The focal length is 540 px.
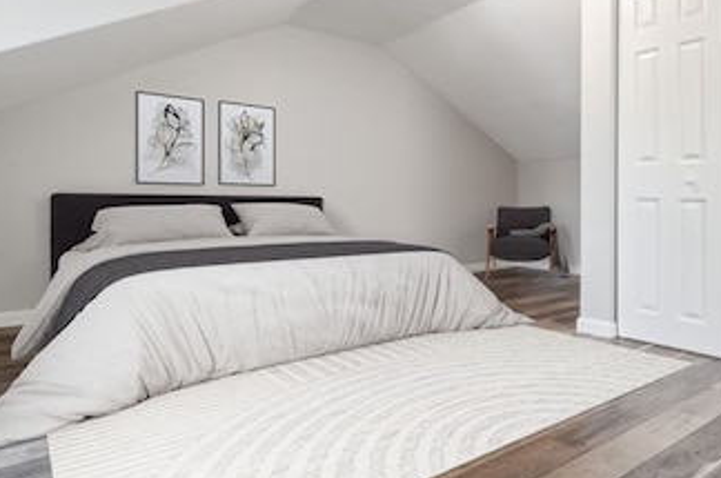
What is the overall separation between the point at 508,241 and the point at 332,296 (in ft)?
10.2

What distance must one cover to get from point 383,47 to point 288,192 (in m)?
1.80

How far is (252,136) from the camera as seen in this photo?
4874mm

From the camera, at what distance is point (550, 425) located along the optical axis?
5.83 feet

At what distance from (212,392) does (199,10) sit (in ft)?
7.34

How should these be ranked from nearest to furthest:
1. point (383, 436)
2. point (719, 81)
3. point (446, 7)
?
point (383, 436) < point (719, 81) < point (446, 7)

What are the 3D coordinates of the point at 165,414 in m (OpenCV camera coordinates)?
(-0.64, 0.62, 2.16)

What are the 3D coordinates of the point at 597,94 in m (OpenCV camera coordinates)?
(1.40, -0.85, 2.88)

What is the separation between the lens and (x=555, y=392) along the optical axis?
6.79 ft

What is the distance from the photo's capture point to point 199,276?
102 inches

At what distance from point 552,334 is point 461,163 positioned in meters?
3.34

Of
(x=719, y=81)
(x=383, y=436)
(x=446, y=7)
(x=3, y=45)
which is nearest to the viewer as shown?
(x=383, y=436)

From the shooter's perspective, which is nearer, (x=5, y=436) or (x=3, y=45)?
(x=5, y=436)

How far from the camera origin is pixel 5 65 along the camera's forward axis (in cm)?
305

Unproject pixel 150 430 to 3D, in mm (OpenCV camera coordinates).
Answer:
(-648, 624, 2021)

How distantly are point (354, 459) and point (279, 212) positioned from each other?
3.04m

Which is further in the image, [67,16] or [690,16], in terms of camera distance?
[67,16]

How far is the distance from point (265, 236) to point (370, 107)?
6.55ft

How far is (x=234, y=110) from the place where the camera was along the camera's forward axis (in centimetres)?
479

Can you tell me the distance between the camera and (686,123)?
2.41 meters

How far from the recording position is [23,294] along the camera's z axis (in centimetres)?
423

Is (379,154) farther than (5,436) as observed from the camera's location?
Yes

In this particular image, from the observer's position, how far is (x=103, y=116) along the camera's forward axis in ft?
14.4
